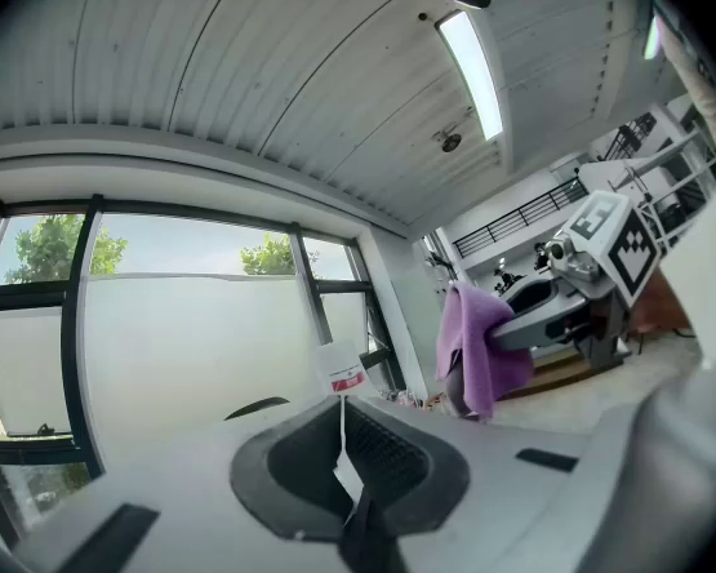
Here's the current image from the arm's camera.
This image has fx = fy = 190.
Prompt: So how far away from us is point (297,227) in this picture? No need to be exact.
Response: 6 feet

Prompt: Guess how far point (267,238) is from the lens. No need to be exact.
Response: 5 feet

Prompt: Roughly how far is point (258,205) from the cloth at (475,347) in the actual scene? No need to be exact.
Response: 6 feet

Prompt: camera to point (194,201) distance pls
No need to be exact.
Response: 4 feet

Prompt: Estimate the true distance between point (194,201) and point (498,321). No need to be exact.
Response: 6 feet

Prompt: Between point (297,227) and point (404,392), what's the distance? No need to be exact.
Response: 7 feet

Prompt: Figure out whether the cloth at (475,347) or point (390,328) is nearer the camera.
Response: The cloth at (475,347)

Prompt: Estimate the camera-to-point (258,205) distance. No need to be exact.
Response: 5 feet

